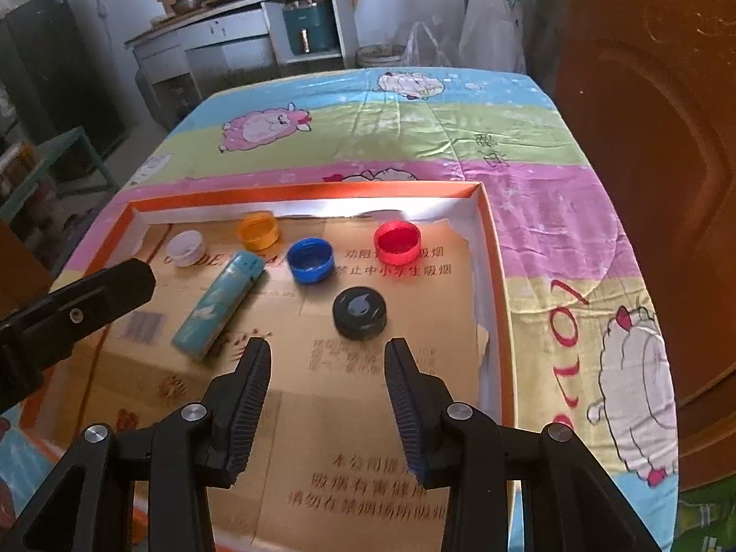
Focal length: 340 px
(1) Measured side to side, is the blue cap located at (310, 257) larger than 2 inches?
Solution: No.
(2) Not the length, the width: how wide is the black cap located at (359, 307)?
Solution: Maybe 1.1 inches.
